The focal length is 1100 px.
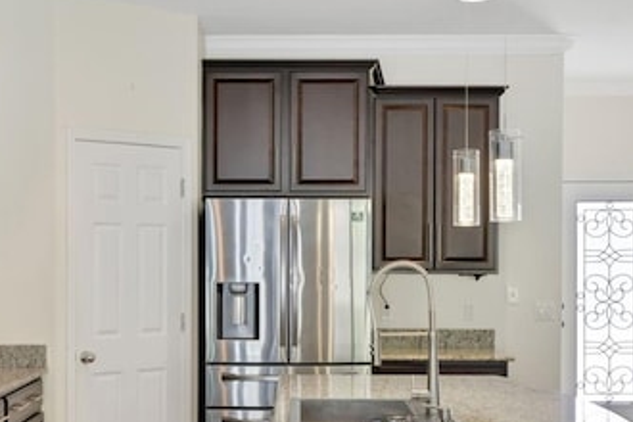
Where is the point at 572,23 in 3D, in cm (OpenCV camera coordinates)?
(146, -106, 646)

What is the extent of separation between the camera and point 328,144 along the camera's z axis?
6.37 meters

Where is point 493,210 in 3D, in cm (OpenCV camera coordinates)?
(58, 0, 365)

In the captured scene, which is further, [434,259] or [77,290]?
[434,259]

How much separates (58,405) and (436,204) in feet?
8.34

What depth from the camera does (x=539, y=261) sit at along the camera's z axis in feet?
23.1

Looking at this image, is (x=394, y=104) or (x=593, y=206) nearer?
(x=394, y=104)

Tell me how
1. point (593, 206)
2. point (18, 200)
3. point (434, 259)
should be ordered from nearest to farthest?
point (18, 200), point (434, 259), point (593, 206)

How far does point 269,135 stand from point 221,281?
0.94m

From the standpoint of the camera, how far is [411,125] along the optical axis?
22.0ft

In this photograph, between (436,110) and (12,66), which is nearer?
(12,66)

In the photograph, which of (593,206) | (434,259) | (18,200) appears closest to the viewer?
(18,200)

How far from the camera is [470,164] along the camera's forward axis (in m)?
3.76

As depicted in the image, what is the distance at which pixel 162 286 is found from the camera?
5.95 metres

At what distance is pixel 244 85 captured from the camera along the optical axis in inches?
251

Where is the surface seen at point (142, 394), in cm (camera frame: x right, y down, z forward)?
(-93, 98, 583)

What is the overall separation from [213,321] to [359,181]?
3.91ft

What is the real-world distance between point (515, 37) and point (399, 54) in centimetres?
70

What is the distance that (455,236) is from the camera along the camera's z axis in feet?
21.8

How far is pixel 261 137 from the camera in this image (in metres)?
6.37

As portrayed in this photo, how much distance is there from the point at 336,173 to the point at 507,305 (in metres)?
1.49

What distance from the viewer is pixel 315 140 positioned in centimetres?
637

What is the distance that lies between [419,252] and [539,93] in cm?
131
